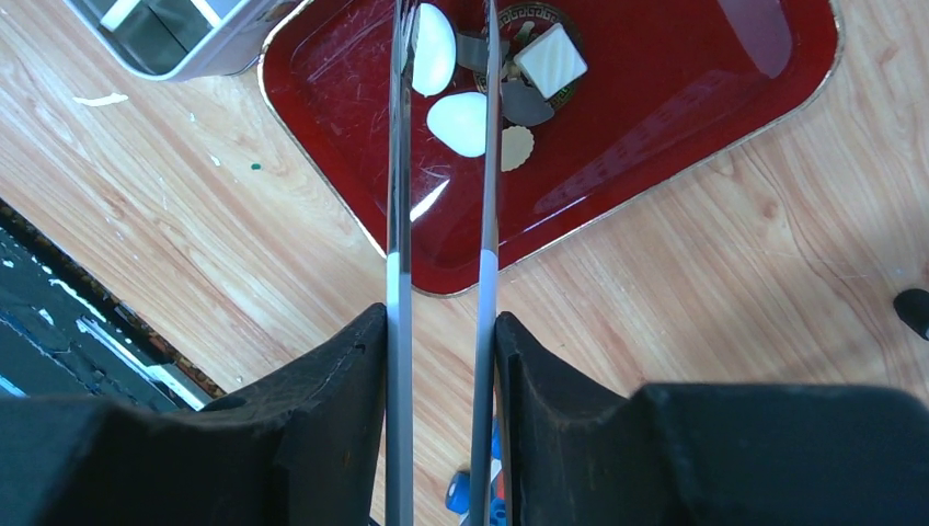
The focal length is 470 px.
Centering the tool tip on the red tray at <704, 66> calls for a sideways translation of 4.9 inches to the right.
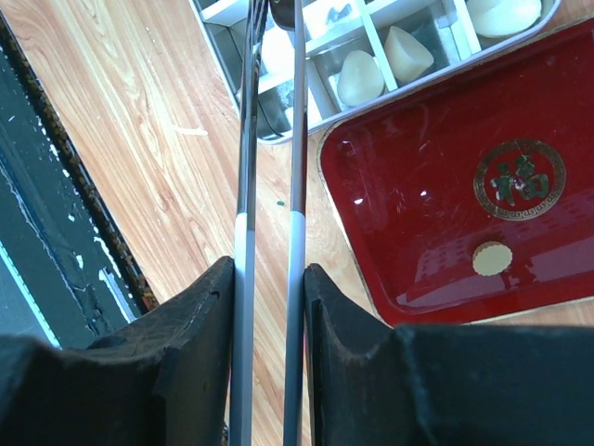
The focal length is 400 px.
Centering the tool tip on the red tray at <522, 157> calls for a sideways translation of 6.4 inches to the right.
